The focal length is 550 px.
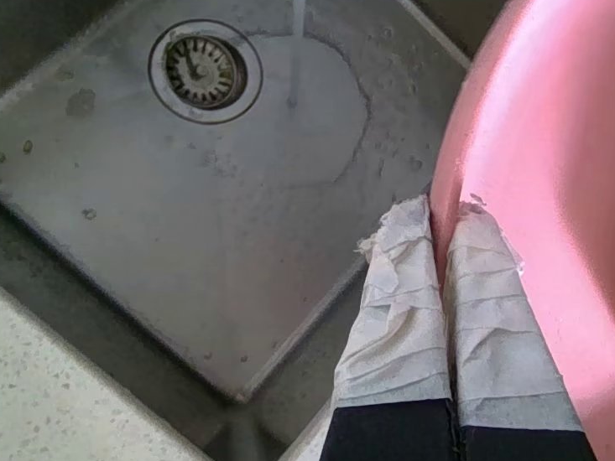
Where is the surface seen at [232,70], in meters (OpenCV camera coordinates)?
(-0.080, -0.175, 0.625)

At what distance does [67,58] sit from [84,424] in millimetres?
406

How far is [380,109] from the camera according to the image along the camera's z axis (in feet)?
2.08

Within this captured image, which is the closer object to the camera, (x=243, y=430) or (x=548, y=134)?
(x=548, y=134)

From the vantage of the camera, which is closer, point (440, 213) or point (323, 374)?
point (440, 213)

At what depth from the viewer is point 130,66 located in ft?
2.00

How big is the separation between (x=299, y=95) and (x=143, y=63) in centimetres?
16.6

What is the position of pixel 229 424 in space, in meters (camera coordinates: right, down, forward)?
(-0.073, 0.187, 0.539)

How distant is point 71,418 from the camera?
0.34 m

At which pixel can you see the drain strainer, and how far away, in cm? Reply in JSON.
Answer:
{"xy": [204, 70], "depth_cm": 62.2}

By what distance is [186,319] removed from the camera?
0.57 meters

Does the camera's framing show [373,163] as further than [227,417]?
Yes

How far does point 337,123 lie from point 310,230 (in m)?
0.13

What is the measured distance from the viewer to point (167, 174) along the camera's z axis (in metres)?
0.59

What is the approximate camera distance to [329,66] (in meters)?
0.64

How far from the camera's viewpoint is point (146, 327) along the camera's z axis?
560mm

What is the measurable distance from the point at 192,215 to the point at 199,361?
0.487 ft

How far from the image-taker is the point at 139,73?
24.01 inches

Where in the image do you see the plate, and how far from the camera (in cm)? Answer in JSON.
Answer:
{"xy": [596, 186], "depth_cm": 19.6}
